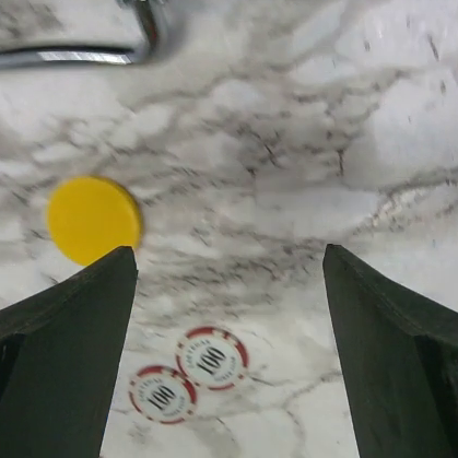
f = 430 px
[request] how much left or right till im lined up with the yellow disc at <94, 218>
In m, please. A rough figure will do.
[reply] left by 0.07 m
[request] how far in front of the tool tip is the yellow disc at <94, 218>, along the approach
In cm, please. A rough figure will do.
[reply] 5 cm
